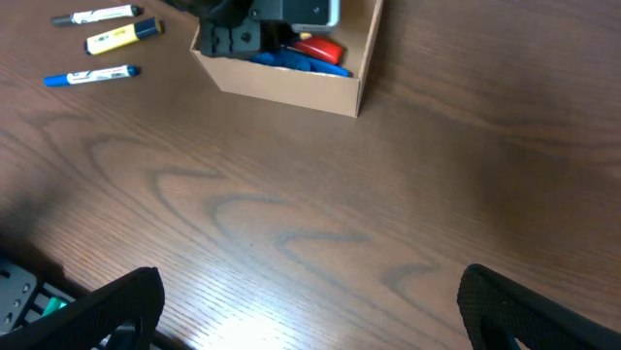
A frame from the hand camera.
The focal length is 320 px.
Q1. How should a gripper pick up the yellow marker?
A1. Grip it gently around the middle of its barrel, with the jaws closing across its width.

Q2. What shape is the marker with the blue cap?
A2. It is a long, thin cylinder.

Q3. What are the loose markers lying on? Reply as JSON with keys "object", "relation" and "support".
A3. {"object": "markers", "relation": "on", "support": "wooden table"}

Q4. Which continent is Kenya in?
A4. Kenya is in Africa.

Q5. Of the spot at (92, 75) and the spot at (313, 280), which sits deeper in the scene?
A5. The spot at (92, 75), by depth.

